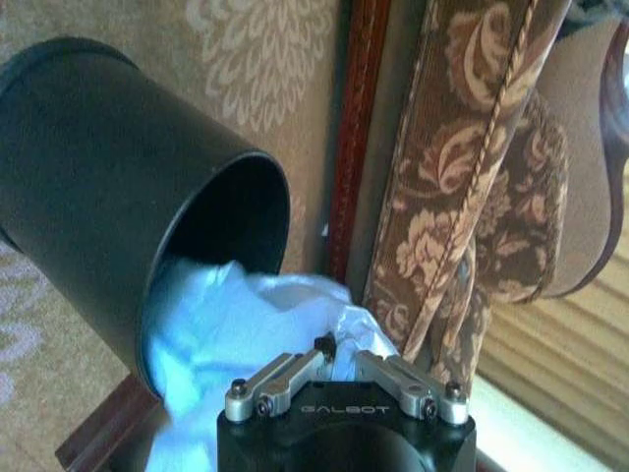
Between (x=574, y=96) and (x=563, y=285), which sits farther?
(x=563, y=285)

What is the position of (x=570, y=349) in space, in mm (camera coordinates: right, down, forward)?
(1874, 606, 2370)

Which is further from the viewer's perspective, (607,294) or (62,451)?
(607,294)

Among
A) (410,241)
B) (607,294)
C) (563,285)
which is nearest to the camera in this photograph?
(410,241)

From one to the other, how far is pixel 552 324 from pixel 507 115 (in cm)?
235.1

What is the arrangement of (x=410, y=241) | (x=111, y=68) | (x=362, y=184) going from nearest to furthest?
(x=111, y=68) → (x=410, y=241) → (x=362, y=184)

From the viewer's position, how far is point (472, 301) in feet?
4.980

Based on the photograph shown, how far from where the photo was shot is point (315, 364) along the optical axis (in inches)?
6.41

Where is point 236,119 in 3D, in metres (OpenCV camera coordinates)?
(-0.165, -0.182, 0.637)

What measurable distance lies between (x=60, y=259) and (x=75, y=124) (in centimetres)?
9.6

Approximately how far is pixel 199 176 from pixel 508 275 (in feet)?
5.050

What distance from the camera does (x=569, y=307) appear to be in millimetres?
2252

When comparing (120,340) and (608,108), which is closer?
(120,340)

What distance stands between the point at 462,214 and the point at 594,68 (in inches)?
37.51

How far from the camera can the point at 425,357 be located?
123.0 centimetres

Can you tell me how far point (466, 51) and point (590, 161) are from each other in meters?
1.166

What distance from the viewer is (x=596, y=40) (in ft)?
3.768

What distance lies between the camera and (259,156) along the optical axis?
309 millimetres

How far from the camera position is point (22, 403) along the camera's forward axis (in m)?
0.460

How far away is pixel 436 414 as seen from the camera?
12.9cm

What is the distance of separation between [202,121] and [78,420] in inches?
20.07

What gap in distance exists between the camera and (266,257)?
0.443 m

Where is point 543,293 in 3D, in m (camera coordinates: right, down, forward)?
(1.034, 0.181, 1.469)
